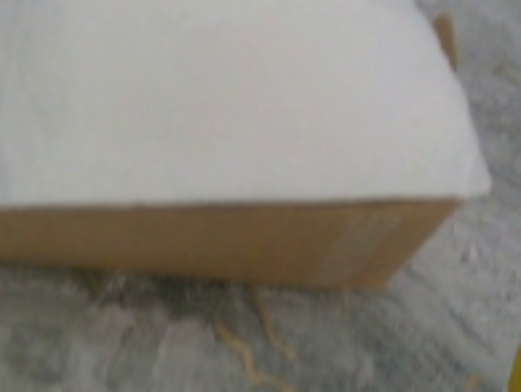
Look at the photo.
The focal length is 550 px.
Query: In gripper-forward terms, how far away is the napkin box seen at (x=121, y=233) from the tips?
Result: 1.7 inches
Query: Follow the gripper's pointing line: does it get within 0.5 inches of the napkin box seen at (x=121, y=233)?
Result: no
